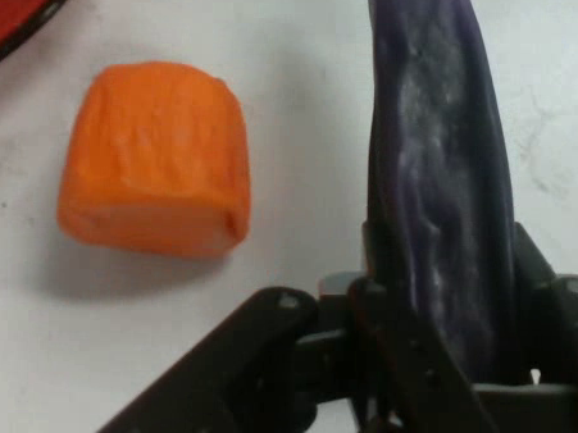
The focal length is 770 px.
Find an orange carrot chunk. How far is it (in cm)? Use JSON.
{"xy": [156, 167], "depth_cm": 22.4}
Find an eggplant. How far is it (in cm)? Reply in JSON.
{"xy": [438, 167], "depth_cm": 16.5}
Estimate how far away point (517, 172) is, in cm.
27.4
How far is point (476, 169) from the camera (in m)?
0.165
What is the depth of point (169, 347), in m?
0.253
